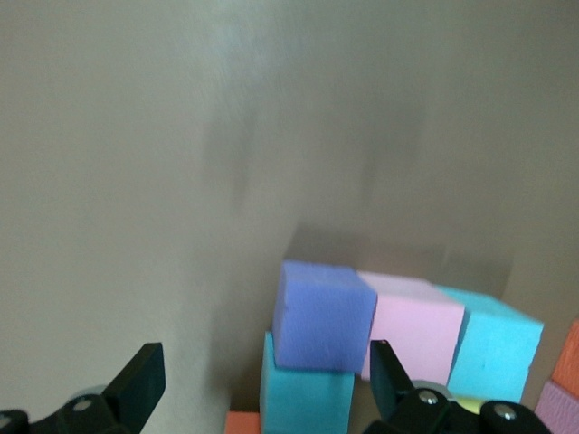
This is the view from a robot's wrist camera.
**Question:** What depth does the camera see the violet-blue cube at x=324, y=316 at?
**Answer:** It's 228 millimeters away.

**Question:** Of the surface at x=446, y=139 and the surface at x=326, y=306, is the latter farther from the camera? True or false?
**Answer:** False.

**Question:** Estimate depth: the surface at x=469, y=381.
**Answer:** It's about 247 millimeters away.

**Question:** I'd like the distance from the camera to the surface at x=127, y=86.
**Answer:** It's roughly 254 millimeters from the lens.

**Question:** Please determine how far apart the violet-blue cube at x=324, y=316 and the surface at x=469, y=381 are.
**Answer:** My estimate is 119 millimeters.

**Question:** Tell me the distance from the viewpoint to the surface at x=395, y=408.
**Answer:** About 112 millimeters from the camera.

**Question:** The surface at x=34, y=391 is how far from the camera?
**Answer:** Maybe 276 millimeters.

